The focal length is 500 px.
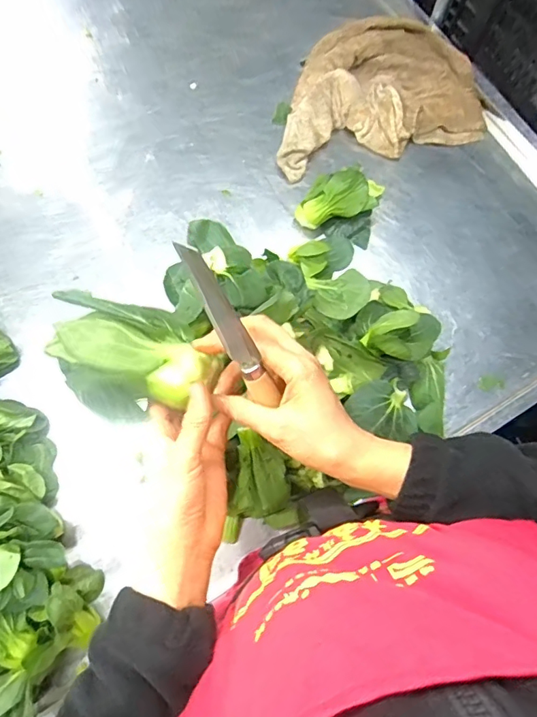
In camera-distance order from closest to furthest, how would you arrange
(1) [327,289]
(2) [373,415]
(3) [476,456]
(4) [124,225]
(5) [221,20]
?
(3) [476,456] → (2) [373,415] → (1) [327,289] → (4) [124,225] → (5) [221,20]

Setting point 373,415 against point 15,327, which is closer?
point 373,415

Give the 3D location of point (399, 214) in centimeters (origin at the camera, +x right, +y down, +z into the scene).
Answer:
(18.1, -19.8, 70.1)

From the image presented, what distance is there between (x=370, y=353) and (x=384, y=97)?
38.3 centimetres

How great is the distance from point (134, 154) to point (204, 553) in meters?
0.580

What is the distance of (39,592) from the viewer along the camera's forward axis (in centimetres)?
51.0

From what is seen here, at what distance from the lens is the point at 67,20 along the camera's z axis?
2.603ft

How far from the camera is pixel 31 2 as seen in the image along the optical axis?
31.91 inches

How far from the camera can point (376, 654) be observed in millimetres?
203

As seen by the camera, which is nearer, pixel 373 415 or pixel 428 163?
pixel 373 415

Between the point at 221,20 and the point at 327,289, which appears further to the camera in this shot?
the point at 221,20

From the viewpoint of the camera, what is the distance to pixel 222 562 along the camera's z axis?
1.879 ft

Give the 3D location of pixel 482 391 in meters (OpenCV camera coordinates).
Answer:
(0.269, 0.041, 0.633)

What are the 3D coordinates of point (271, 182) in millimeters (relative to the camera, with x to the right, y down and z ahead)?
(4, -247, 709)

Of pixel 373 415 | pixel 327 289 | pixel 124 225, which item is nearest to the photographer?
pixel 373 415

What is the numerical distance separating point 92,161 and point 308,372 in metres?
0.536

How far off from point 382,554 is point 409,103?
63.9 centimetres

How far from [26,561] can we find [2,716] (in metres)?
0.149

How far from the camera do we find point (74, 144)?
734 millimetres

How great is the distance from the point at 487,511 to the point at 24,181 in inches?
28.24

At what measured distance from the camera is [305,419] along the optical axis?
0.378 meters

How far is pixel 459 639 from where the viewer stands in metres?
0.204

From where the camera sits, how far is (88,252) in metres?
0.685
